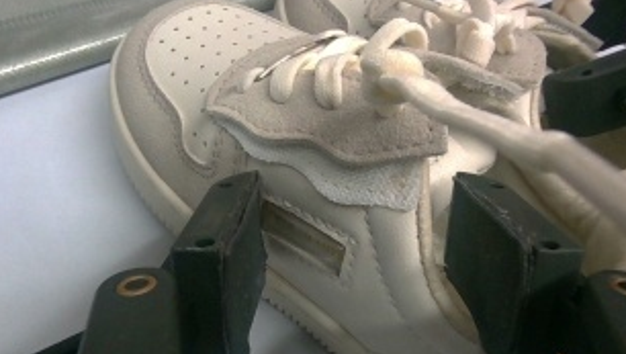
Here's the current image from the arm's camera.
In this picture, how far from the camera is the shoe seen at (311, 203)?
(1) 8.7 cm (2) 1.9 cm (3) 4.1 cm
=> (1)
Estimate how far from the lens the point at (70, 240) is.
(1) 18.7 cm (2) 12.5 cm
=> (2)
Along the viewing direction, how far away is the point at (406, 242)?
(1) 8.0 cm (2) 5.1 cm (3) 12.6 cm (4) 3.2 cm
=> (1)
How much farther away does the point at (551, 25) sit than the point at (514, 350)?
(1) 24.5 cm (2) 14.8 cm (3) 8.9 cm
=> (3)
